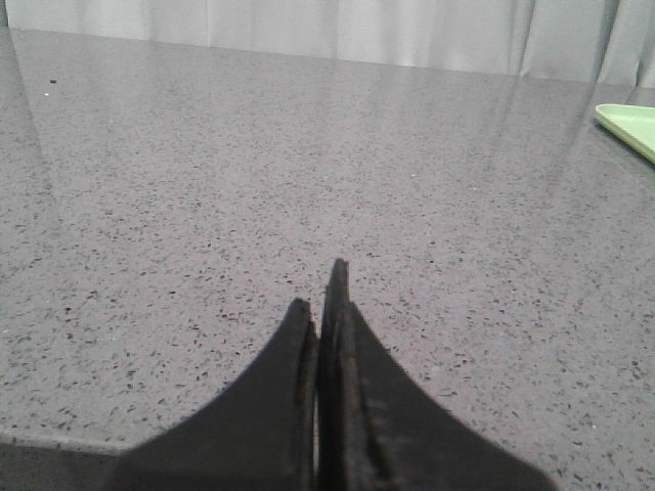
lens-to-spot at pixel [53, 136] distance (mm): 383
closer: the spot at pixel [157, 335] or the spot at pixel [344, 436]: spot at pixel [344, 436]
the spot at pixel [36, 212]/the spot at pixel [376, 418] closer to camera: spot at pixel [376, 418]
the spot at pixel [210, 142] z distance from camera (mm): 397
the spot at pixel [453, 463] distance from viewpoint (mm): 60
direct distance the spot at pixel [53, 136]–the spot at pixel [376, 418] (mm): 390
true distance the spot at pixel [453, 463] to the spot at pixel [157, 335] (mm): 169
